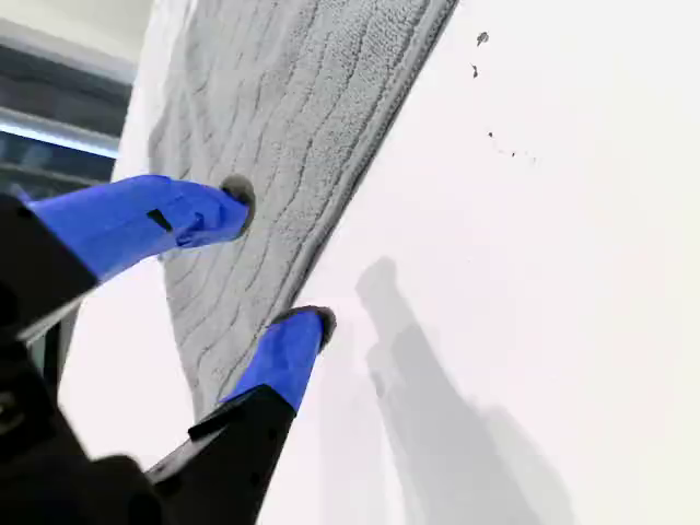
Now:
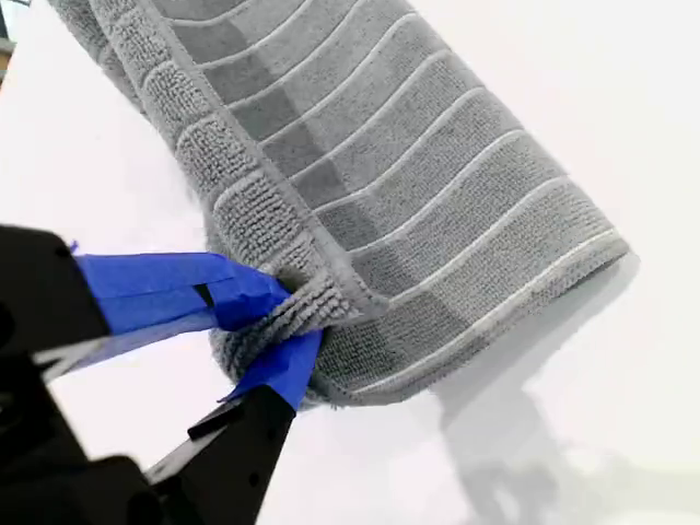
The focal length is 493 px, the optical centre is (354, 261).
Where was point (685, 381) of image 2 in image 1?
[377, 308]
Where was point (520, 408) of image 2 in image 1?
hidden
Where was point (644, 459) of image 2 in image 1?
[362, 415]
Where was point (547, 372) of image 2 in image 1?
hidden
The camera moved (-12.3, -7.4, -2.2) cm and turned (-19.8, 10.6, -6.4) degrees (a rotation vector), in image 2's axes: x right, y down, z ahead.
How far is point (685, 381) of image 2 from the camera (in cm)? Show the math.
Match in image 1: (377, 308)
Lens distortion: small
With the camera's turn undone = (377, 308) rotated by (19.8, -10.6, 6.4) degrees = (288, 131)
Disparity in x = 288 − 685 = -397 px
Pixels from centre = 288 − 354 = -66 px
Depth = (focal length × move right − pixels from centre × move ahead) / disparity = (493 × (-12.3) − (-66) × (-2.2)) / (-397) = (-6063.9 − 145.2) / (-397) = -6209.1 / (-397) = 15.6 cm
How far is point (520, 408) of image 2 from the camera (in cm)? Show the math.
Match in image 1: hidden, so can't triangulate
Depth by eye ≈ 19.4 cm
